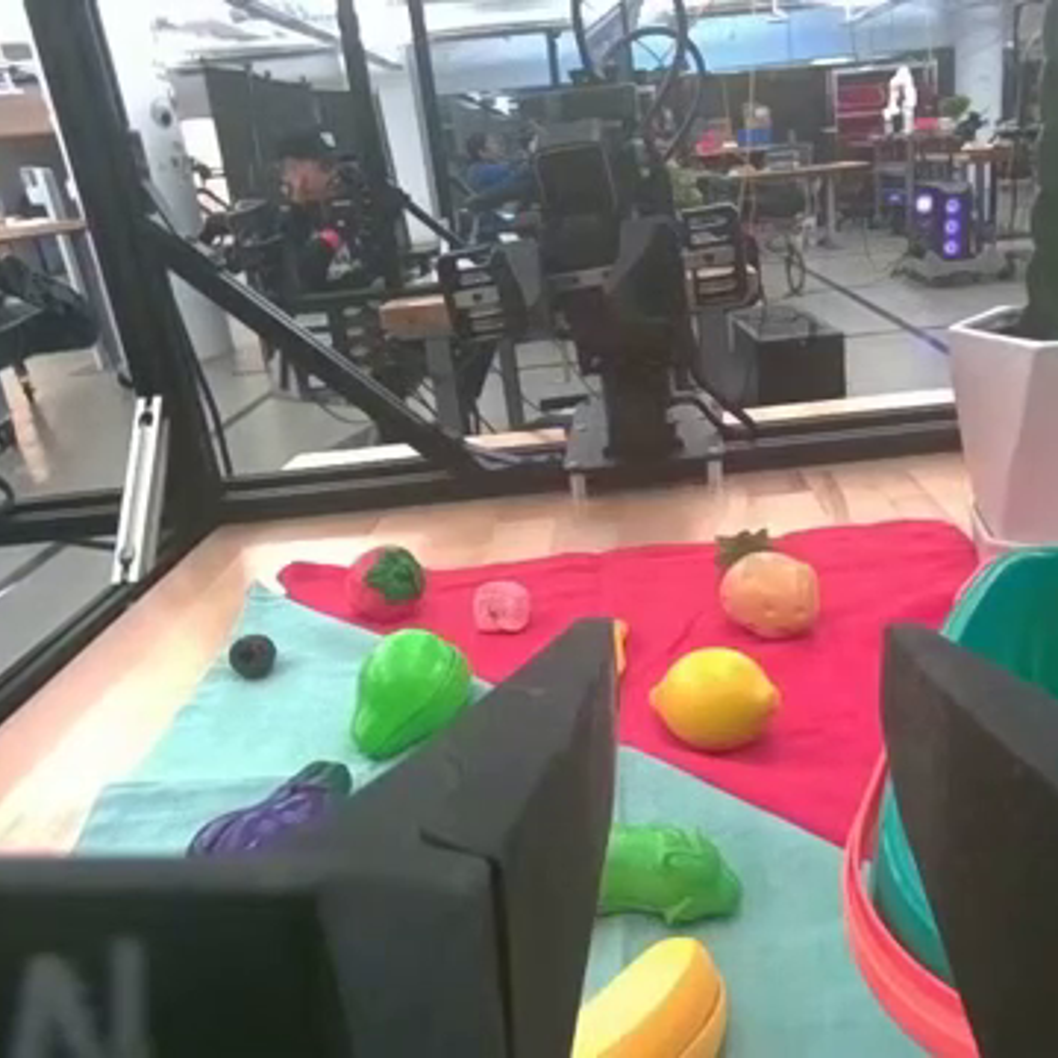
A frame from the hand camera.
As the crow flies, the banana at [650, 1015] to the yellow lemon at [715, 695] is 16.0 centimetres.
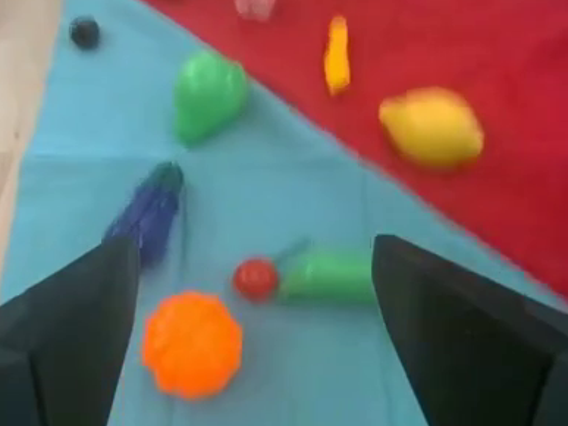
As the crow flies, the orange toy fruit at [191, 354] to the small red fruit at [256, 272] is 5.8 centimetres.
